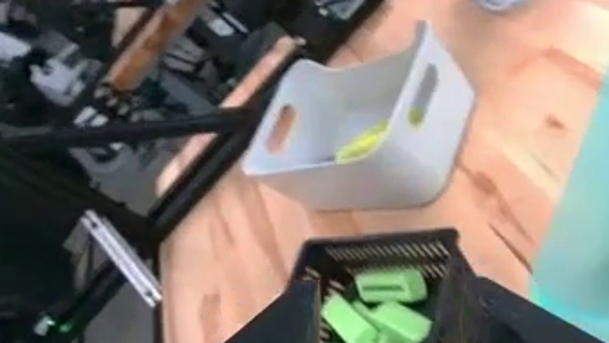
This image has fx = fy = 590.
**Which is nearest the camera out of the spot at 74,255 and the spot at 304,262? Tell me briefly.**
The spot at 304,262 sits closer.

**Given the spot at 0,300 and the spot at 308,271, return the one closer to the camera. Tell me briefly.**
The spot at 308,271 is closer to the camera.

**Please determine how far apart the spot at 76,327 and the spot at 304,262 are. Tell me briefly.**
approx 55.4 cm

**Could you tell me how far apart the spot at 308,271 and the spot at 487,29 really are? Tell me briefly.**
roughly 27.8 cm

**So how far away from us is the spot at 76,327 in this picture? Tell me briefly.**
I'd say 87.8 cm.

